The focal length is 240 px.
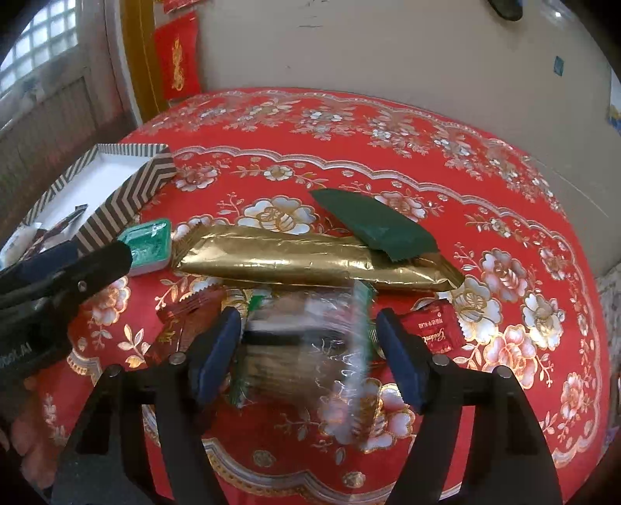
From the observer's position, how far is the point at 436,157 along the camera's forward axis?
0.845ft

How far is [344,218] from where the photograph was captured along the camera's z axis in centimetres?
15.0

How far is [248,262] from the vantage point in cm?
12.8

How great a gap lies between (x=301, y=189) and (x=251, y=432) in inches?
7.33

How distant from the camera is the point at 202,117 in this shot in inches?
13.34

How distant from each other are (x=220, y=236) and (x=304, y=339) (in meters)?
0.078

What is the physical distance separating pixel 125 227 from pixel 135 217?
0.014 metres

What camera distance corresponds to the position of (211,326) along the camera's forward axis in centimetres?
8.8

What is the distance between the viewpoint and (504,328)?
0.123 meters

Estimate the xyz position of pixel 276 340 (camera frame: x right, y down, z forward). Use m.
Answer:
(-0.013, 0.038, 0.099)

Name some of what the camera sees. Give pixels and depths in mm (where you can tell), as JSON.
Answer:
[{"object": "dark green bar", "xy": [373, 227], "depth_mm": 139}, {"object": "long gold pack", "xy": [311, 258], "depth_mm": 130}, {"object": "clear plastic snack pack", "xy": [311, 350]}]

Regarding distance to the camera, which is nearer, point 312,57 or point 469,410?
point 469,410

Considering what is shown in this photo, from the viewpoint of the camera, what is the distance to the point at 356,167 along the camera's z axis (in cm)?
22.9

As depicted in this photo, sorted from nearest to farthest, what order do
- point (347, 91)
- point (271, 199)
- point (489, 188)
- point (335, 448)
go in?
point (335, 448), point (271, 199), point (489, 188), point (347, 91)

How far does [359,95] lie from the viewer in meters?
0.411

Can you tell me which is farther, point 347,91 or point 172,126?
point 347,91

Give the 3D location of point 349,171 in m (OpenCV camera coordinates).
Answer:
(0.042, -0.082, 0.225)

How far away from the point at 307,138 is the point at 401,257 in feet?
0.697
